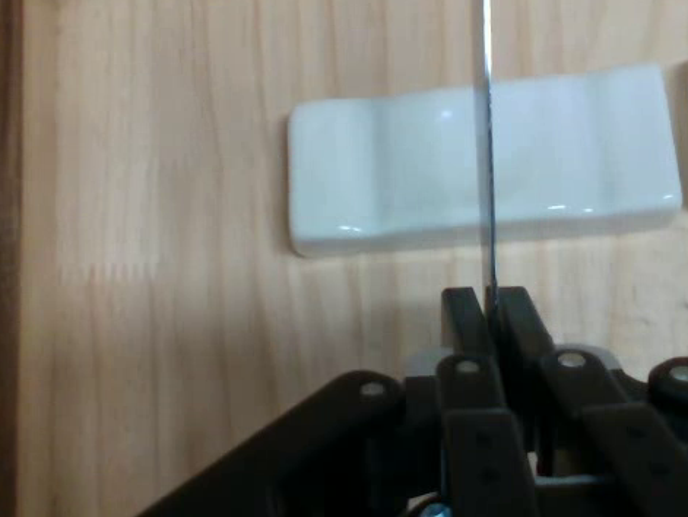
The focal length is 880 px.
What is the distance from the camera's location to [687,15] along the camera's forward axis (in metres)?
0.249

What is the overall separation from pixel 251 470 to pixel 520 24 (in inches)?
7.03

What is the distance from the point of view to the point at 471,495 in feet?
0.346

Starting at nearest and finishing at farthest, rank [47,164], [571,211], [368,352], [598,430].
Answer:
[598,430] < [571,211] < [368,352] < [47,164]

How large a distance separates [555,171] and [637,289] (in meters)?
0.042

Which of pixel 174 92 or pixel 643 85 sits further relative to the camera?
pixel 174 92

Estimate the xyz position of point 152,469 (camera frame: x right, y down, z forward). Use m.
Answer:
(-0.055, 0.061, 0.258)

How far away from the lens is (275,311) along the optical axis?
0.849 ft

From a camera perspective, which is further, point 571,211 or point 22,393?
point 571,211

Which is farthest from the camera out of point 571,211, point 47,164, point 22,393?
point 47,164

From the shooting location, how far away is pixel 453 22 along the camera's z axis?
0.262m

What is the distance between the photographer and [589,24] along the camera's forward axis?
0.254 metres

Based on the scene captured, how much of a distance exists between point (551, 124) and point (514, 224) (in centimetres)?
2.8

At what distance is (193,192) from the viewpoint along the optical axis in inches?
10.57

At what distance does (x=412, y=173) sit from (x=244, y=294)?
0.063 m

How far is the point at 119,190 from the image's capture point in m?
0.273

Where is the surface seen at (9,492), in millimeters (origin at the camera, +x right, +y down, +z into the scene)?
(-62, 44, 167)

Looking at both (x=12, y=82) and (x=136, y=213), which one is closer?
(x=12, y=82)

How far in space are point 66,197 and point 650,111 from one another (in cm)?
17.3

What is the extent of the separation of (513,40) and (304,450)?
16.8 cm

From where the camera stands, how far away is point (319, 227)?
0.783 ft

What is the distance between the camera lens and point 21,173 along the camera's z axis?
0.179m

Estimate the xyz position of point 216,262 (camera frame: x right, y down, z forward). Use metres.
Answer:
(-0.038, 0.001, 0.264)
